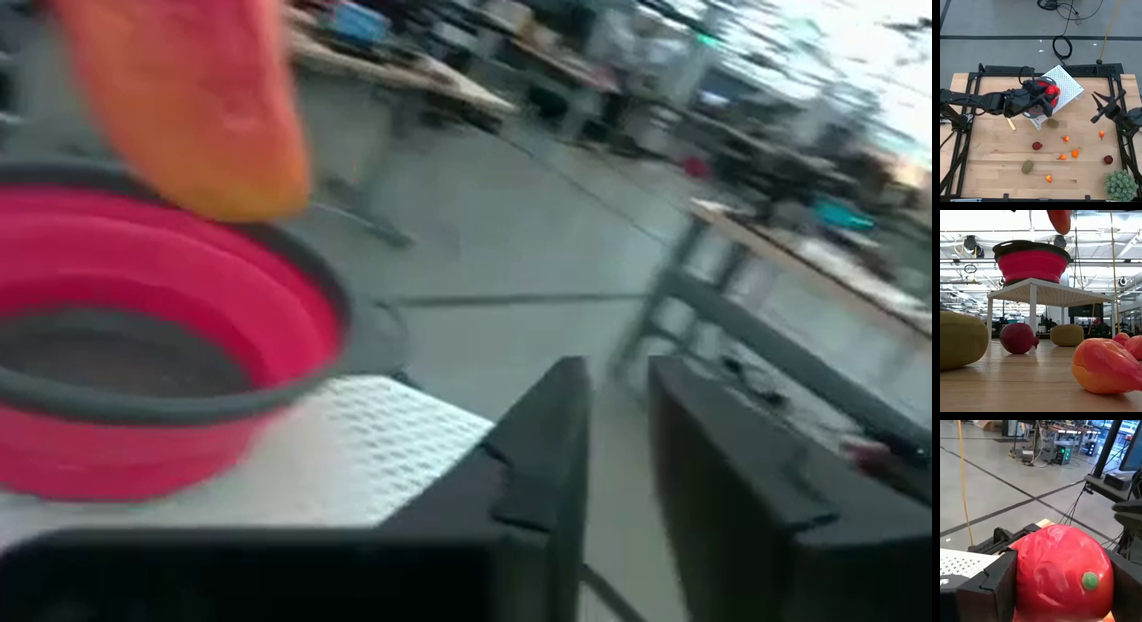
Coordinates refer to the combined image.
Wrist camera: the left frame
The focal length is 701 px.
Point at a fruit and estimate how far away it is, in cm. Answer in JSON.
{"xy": [177, 54], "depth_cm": 18.4}
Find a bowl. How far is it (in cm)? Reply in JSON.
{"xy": [89, 339], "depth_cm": 35.5}
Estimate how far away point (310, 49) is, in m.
2.406
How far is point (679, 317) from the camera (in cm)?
313.1
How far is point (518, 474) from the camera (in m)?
0.066
